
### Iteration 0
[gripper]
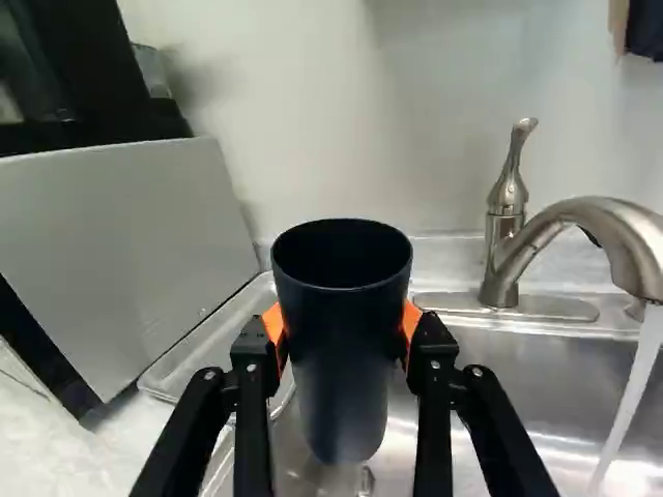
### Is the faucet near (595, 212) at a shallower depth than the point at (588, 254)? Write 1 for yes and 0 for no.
1

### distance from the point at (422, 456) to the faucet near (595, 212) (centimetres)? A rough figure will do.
~22 cm

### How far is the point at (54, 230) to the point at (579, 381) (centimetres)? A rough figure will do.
~69 cm


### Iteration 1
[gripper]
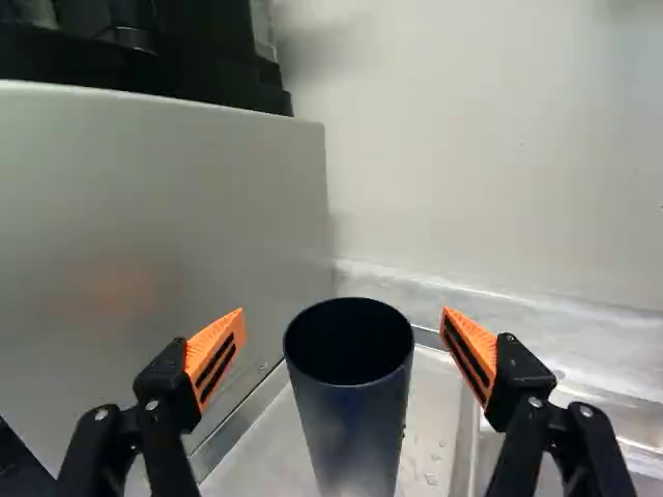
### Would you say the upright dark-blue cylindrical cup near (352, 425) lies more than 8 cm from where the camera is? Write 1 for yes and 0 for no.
1


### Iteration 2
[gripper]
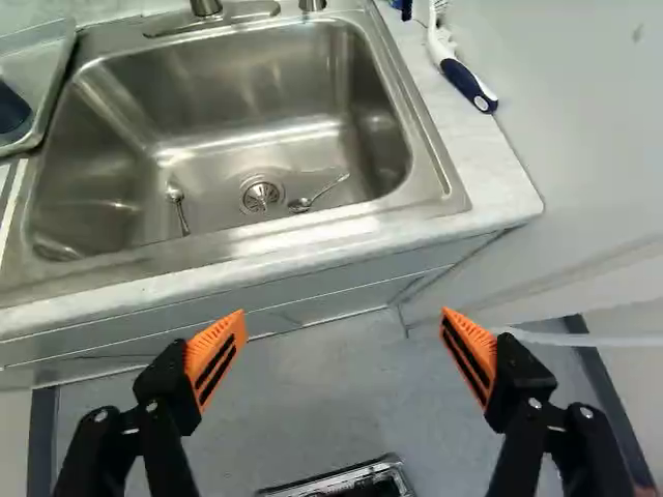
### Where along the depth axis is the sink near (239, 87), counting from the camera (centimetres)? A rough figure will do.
~52 cm

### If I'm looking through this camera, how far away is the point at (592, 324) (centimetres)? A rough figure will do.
~101 cm

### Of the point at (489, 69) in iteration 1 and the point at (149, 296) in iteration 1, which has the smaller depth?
the point at (149, 296) in iteration 1

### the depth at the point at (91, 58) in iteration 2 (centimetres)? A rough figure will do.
~42 cm

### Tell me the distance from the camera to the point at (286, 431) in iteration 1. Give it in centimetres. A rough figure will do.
~29 cm

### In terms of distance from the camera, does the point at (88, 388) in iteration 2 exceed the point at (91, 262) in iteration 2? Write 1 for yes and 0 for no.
1

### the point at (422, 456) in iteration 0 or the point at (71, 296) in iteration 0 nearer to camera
the point at (422, 456) in iteration 0

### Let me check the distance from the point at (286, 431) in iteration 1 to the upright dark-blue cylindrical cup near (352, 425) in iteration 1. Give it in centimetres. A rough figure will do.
~20 cm

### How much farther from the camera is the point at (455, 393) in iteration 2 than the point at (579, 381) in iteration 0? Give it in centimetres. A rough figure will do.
67 cm

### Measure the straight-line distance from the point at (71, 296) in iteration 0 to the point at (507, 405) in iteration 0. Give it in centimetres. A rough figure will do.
~41 cm

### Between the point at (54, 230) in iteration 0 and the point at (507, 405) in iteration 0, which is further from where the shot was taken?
the point at (54, 230) in iteration 0

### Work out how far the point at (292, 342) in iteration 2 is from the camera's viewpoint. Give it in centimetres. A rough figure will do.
~107 cm

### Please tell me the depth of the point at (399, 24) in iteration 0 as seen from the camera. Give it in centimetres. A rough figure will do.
~37 cm

